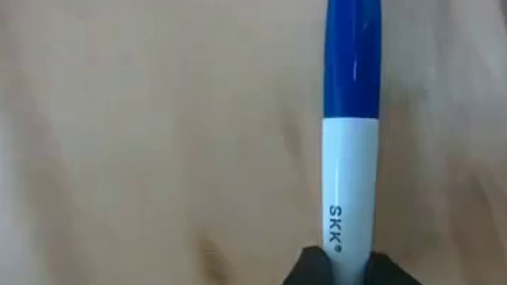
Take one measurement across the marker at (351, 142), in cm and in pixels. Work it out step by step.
Actual span ≈ 1.1 cm
Edges: (321, 142), (376, 143)
Span in the image = √((376 − 321)² + (143 − 142)²) = 55 px
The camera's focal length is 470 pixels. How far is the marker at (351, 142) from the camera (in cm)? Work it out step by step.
Depth = focal length × actual span / span in the image = 470 × 1.1 / 55 = 9.4 cm
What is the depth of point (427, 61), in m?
0.100
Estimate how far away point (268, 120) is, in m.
0.106
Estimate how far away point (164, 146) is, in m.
0.111
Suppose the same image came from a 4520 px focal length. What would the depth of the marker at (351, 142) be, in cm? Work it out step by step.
Depth = focal length × actual span / span in the image = 4520 × 1.1 / 55 = 90.4 cm
